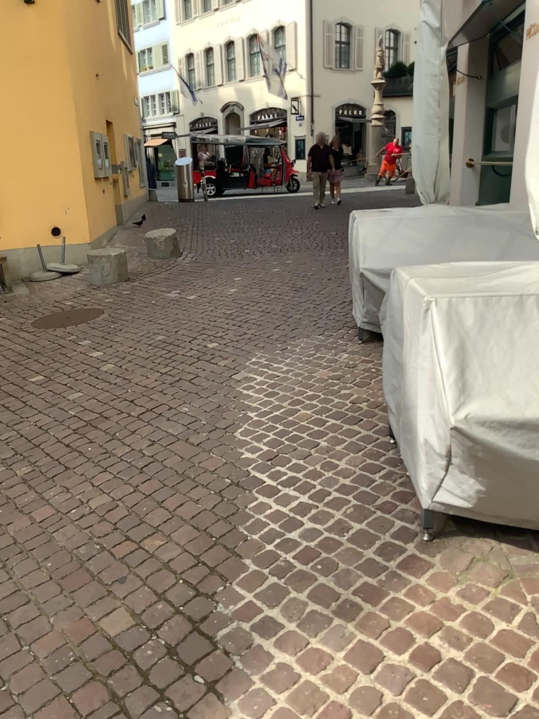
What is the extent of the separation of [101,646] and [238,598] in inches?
18.7

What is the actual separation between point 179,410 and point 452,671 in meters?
2.36

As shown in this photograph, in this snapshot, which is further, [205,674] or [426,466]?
[426,466]

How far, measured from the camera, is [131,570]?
230cm

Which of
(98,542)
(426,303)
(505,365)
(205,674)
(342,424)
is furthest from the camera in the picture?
(342,424)

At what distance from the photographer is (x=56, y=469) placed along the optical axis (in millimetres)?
3193

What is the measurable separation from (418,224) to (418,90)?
114 centimetres

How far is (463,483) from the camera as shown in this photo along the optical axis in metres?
2.09

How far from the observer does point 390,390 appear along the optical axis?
8.96 ft

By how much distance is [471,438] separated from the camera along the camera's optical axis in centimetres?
188

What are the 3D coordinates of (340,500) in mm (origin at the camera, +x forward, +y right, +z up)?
(2592, 312, -648)

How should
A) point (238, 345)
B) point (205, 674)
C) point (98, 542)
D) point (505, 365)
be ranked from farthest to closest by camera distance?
point (238, 345), point (98, 542), point (505, 365), point (205, 674)

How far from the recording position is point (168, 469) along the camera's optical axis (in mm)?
3035

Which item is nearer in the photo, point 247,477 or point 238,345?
point 247,477

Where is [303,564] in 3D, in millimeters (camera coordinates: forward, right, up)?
(2213, 130, -794)

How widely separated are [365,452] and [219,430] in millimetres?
879

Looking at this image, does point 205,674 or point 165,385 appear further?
point 165,385

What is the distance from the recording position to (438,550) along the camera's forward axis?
221 centimetres

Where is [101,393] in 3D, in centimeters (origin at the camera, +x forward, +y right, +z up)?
(418, -118, -29)

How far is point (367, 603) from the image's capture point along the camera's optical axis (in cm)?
199

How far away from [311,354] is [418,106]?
217 cm

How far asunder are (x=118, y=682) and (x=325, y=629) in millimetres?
659

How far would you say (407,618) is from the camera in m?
1.91
